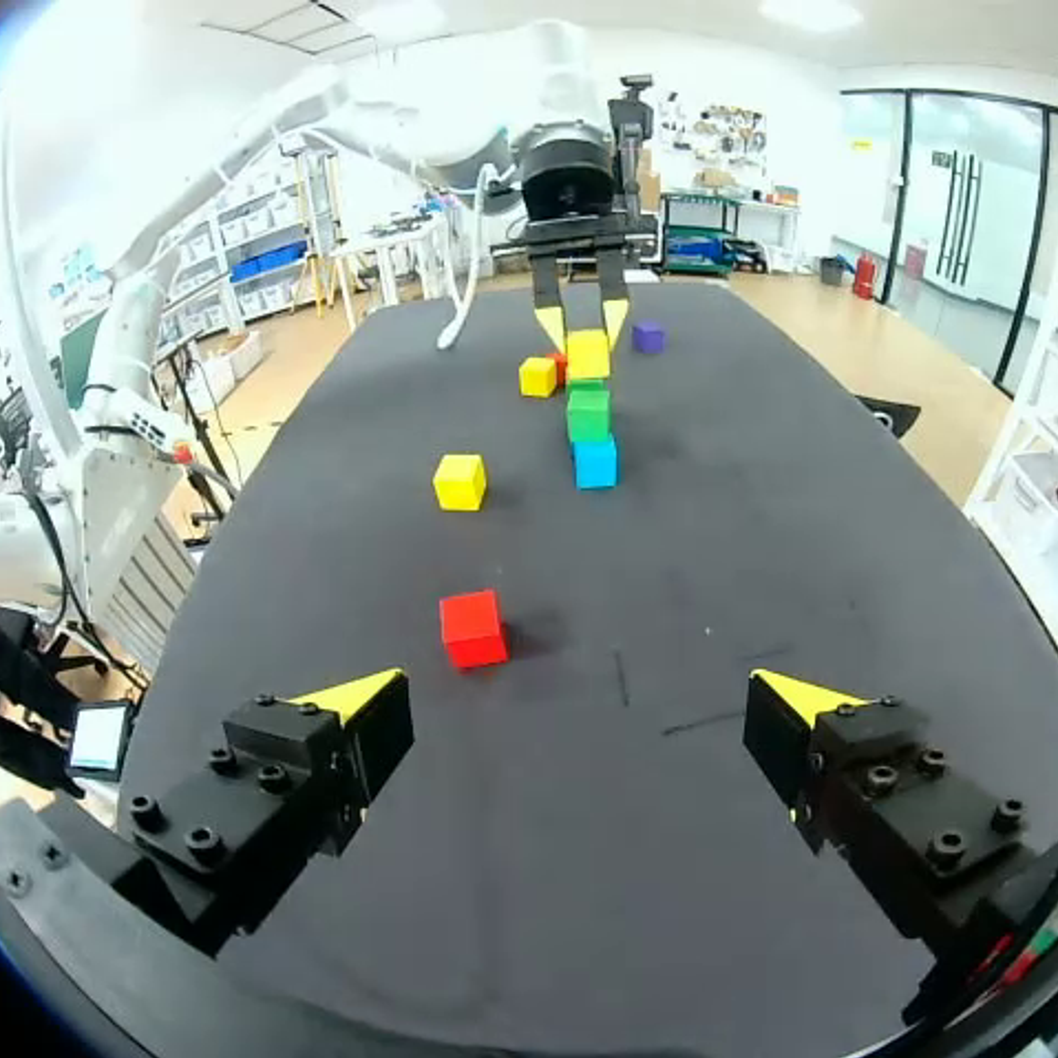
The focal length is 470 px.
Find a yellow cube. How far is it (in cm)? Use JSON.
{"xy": [458, 480], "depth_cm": 32.4}
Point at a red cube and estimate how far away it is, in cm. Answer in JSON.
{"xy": [471, 623], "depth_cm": 23.4}
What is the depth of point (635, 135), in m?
1.956
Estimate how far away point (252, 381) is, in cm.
247.8
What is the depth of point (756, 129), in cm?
329.4
